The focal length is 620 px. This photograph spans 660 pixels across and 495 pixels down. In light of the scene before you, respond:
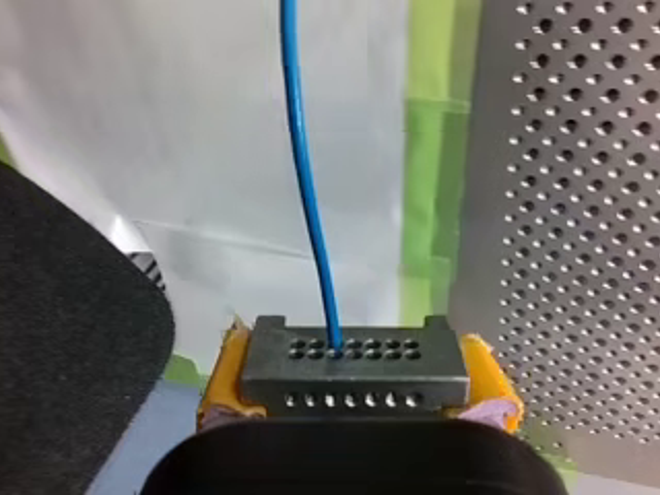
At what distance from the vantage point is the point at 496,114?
0.385 metres

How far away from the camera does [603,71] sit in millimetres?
348

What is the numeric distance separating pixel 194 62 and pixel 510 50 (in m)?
0.218

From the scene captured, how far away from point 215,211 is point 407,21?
250 mm

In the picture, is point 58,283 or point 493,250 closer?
point 493,250

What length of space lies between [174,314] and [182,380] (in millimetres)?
105

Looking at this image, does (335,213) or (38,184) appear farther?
(38,184)

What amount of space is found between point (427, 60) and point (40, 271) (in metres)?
0.392

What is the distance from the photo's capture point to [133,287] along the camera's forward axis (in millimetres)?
632

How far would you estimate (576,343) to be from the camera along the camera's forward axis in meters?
0.479

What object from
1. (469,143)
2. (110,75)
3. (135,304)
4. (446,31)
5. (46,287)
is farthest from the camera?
(135,304)

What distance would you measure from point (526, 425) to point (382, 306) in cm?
18.0

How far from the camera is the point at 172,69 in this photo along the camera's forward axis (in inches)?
18.02

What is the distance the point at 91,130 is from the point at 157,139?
0.207 feet

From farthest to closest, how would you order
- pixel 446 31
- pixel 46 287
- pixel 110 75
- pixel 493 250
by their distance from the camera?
pixel 46 287 > pixel 110 75 > pixel 493 250 > pixel 446 31

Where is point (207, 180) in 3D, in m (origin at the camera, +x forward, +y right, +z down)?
(0.526, -0.103, -0.056)

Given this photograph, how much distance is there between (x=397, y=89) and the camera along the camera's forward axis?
0.399 meters

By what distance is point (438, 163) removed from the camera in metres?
0.421

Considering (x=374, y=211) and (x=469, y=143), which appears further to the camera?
(x=374, y=211)

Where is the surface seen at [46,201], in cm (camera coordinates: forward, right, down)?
(59.5, -26.7, -4.3)

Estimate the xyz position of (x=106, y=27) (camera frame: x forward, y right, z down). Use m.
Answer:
(0.452, -0.159, -0.156)

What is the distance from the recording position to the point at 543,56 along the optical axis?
35.7 cm

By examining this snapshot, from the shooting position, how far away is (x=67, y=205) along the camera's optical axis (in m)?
0.607
